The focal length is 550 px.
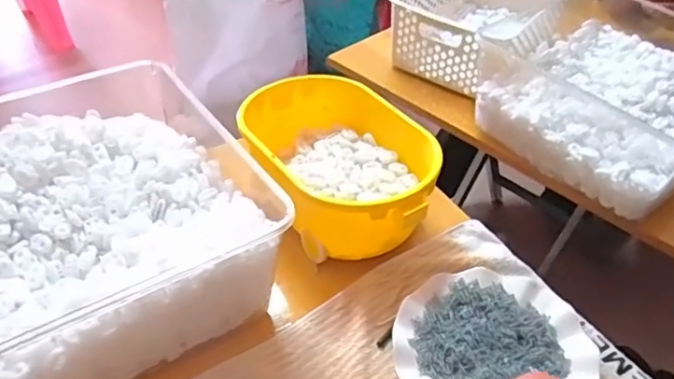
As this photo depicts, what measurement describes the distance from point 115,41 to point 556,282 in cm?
193.8

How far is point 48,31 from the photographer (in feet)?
6.39

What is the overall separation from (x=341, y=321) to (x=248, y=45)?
3.494 feet

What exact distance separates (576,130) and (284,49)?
3.233ft

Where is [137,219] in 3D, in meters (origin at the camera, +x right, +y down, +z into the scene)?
(-0.182, 0.029, 0.509)

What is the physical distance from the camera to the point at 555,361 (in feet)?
1.61

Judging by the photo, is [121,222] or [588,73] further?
[588,73]

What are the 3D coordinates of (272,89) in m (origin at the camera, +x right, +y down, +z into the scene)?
(-0.076, -0.117, 0.668)

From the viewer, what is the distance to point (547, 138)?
0.69 m

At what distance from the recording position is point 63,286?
1.534 ft

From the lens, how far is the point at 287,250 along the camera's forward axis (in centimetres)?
61.4

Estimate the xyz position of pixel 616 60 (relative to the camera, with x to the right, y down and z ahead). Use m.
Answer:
(0.399, -0.183, 0.797)

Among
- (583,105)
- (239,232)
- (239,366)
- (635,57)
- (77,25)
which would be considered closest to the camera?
(239,232)

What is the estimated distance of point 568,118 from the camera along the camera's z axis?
698mm

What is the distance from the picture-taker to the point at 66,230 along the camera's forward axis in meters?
0.49

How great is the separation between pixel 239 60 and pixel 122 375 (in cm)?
111.4

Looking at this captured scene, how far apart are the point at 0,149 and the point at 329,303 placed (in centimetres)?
34.2

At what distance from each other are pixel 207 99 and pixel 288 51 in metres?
0.25

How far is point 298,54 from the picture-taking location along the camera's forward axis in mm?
1547

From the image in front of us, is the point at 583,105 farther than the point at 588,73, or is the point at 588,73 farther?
the point at 588,73

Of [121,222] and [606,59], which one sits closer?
[121,222]

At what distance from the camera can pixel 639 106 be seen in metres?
0.72

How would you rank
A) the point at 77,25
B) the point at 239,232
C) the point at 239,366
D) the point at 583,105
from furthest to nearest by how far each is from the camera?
the point at 77,25 → the point at 583,105 → the point at 239,366 → the point at 239,232
